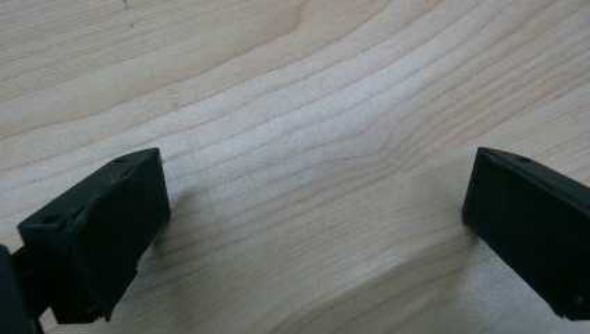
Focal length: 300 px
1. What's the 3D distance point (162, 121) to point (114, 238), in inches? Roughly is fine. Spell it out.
two inches
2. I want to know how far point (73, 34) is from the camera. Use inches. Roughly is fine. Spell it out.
five inches
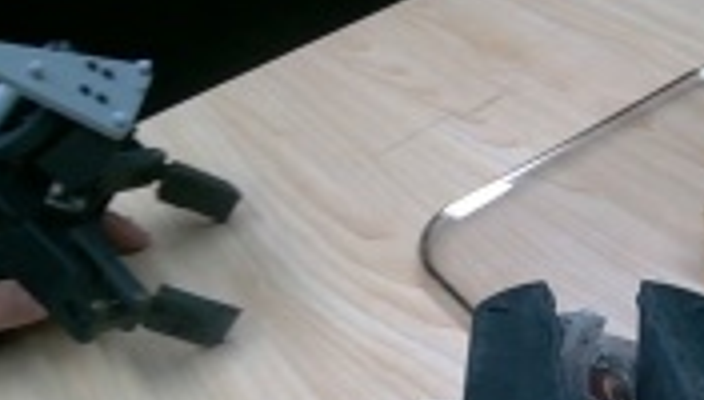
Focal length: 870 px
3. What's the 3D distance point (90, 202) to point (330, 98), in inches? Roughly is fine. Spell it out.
eight inches
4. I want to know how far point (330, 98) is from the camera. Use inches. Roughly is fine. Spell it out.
twenty-three inches
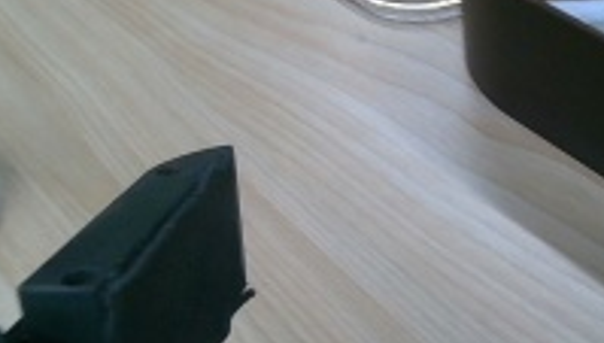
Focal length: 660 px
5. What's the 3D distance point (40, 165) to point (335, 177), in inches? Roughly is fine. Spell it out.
four inches
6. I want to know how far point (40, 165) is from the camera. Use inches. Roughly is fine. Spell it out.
eleven inches
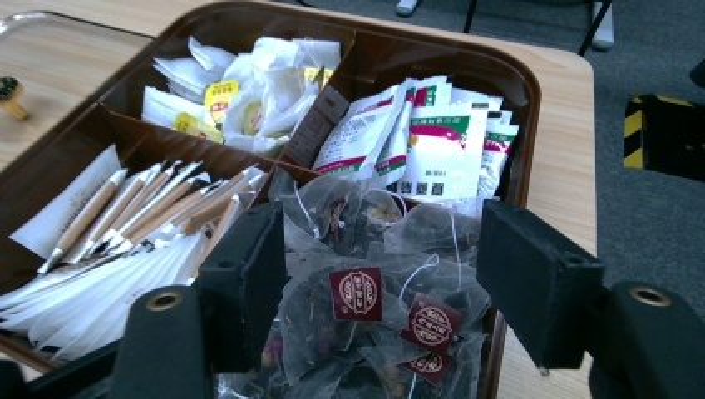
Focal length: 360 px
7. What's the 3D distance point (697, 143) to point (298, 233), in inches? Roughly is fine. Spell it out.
fifty-seven inches
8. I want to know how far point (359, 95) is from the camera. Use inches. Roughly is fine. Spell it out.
eleven inches
